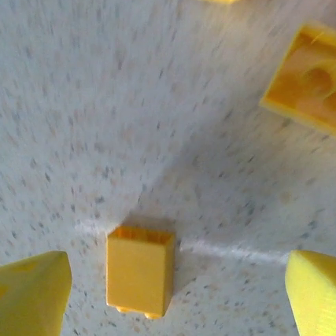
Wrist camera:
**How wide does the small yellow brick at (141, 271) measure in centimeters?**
3.4

